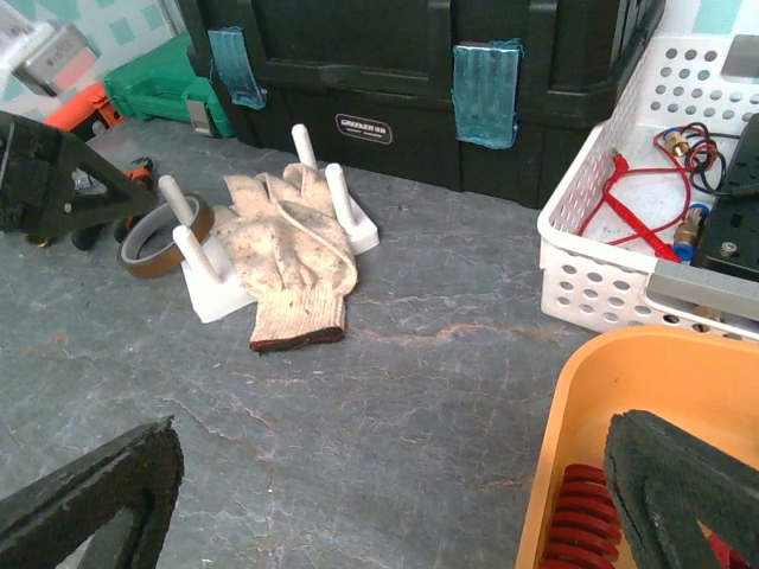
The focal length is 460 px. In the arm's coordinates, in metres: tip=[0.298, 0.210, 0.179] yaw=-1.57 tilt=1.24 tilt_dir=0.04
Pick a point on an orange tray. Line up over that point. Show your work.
Orange tray: pixel (696, 379)
Where the gripper would land: below the picture
Gap right in the picture ≈ 0.144 m
Gap up in the picture ≈ 0.084 m
Picture right, in the arm's axes = (cos(yaw), sin(yaw)) = (cos(-1.57), sin(-1.57)) = (0.001, -1.000)
Picture up, in the arm's axes = (-sin(yaw), cos(yaw)) = (1.000, 0.001)
Move = gap right × picture right + gap up × picture up = 0.144 × (0.001, -1.000) + 0.084 × (1.000, 0.001) = (0.084, -0.144) m
Goal = tip + move = (0.298, 0.210) + (0.084, -0.144) = (0.382, 0.066) m
Length of the move = √(0.084² + (-0.144)²) = 0.167 m
Lined up already (within 0.02 m)? 0.167 ≥ 0.02, so no
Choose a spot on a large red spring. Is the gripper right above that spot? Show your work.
Large red spring: pixel (584, 536)
Where the gripper would land: below the picture
Gap right in the picture ≈ 0.071 m
Gap up in the picture ≈ 0.017 m
Picture right, in the arm's axes = (cos(yaw), sin(yaw)) = (cos(-1.57), sin(-1.57)) = (0.001, -1.000)
Picture up, in the arm's axes = (-sin(yaw), cos(yaw)) = (1.000, 0.001)
Move = gap right × picture right + gap up × picture up = 0.071 × (0.001, -1.000) + 0.017 × (1.000, 0.001) = (0.017, -0.071) m
Goal = tip + move = (0.298, 0.210) + (0.017, -0.071) = (0.315, 0.139) m
Length of the move = √(0.017² + (-0.071)²) = 0.073 m
Lined up (within 0.02 m)? 0.073 ≥ 0.02, so no
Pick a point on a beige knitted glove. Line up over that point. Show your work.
Beige knitted glove: pixel (286, 243)
Where the gripper would land: below the picture
Gap right in the picture ≈ -0.097 m
Gap up in the picture ≈ 0.239 m
Picture right, in the arm's axes = (cos(yaw), sin(yaw)) = (cos(-1.57), sin(-1.57)) = (0.001, -1.000)
Picture up, in the arm's axes = (-sin(yaw), cos(yaw)) = (1.000, 0.001)
Move = gap right × picture right + gap up × picture up = -0.097 × (0.001, -1.000) + 0.239 × (1.000, 0.001) = (0.239, 0.097) m
Goal = tip + move = (0.298, 0.210) + (0.239, 0.097) = (0.537, 0.307) m
Length of the move = √(0.239² + 0.097²) = 0.258 m
Lined up already (within 0.02 m)? 0.258 ≥ 0.02, so no
